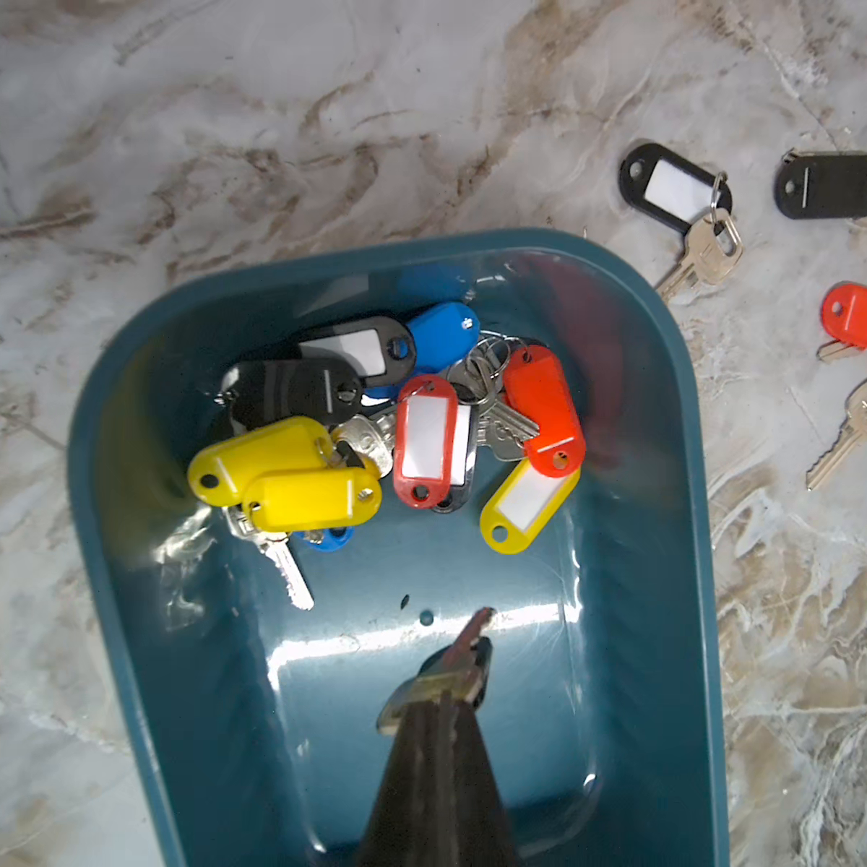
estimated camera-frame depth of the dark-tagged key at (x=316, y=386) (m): 0.16
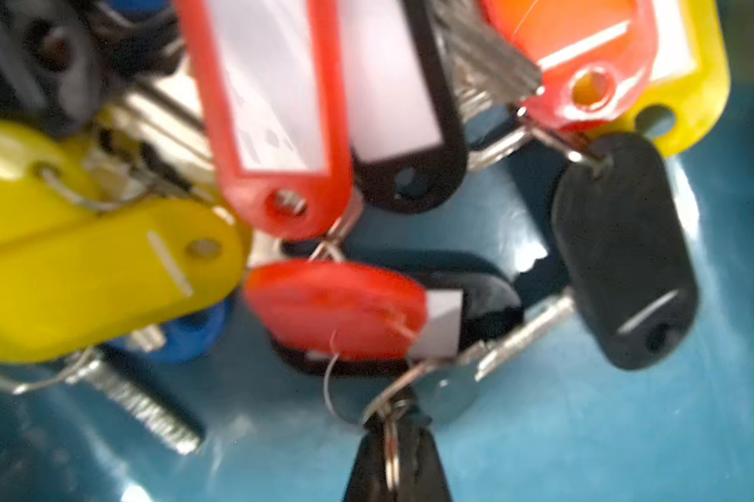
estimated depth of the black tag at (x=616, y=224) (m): 0.08
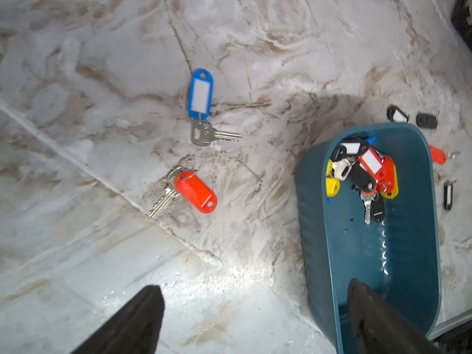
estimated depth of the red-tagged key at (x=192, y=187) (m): 0.21
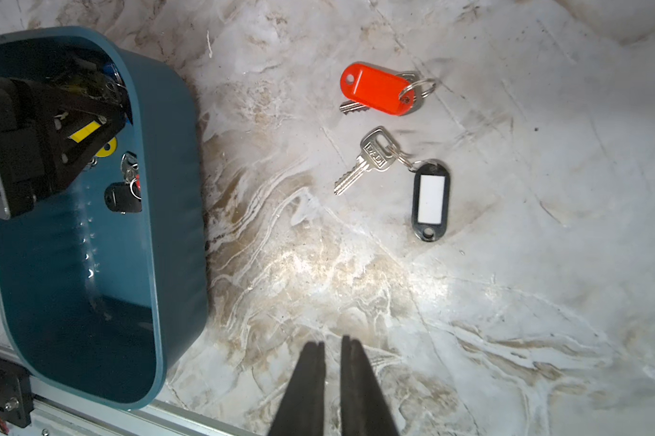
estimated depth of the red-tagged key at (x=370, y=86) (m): 0.20
